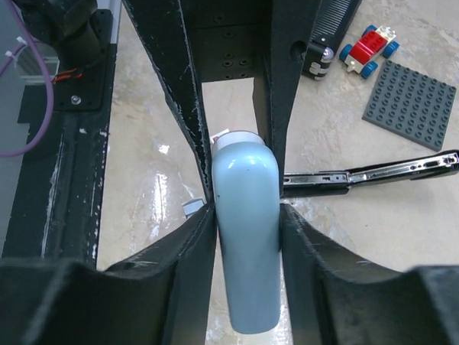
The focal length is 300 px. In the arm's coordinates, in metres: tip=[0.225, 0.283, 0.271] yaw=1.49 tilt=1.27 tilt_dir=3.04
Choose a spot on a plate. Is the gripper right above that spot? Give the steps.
Plate: pixel (408, 103)
Where the gripper would land: (247, 209)
Offset right in the picture ≈ 0.272 m
Offset up in the picture ≈ 0.245 m
Picture right, in the arm's axes = (cos(yaw), sin(yaw)) = (cos(1.49), sin(1.49)) = (0.081, 0.997)
Picture up, in the arm's axes = (-sin(yaw), cos(yaw)) = (-0.997, 0.081)
Move = offset right × picture right + offset up × picture up = 0.272 × (0.081, 0.997) + 0.245 × (-0.997, 0.081) = (-0.222, 0.291) m
Target = tip + move = (0.225, 0.283) + (-0.222, 0.291) = (0.003, 0.574) m
Distance to move = √((-0.222)² + 0.291²) = 0.366 m
Lined up (within 0.02 m)? 0.366 ≥ 0.02, so no
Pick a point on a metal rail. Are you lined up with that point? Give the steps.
Metal rail: pixel (375, 171)
Where the gripper would land: (247, 209)
Offset right in the picture ≈ 0.182 m
Offset up in the picture ≈ 0.115 m
Picture right, in the arm's axes = (cos(yaw), sin(yaw)) = (cos(1.49), sin(1.49)) = (0.081, 0.997)
Picture up, in the arm's axes = (-sin(yaw), cos(yaw)) = (-0.997, 0.081)
Move = offset right × picture right + offset up × picture up = 0.182 × (0.081, 0.997) + 0.115 × (-0.997, 0.081) = (-0.100, 0.191) m
Target = tip + move = (0.225, 0.283) + (-0.100, 0.191) = (0.125, 0.474) m
Distance to move = √((-0.100)² + 0.191²) = 0.216 m
Lined up (within 0.02 m)? 0.216 ≥ 0.02, so no
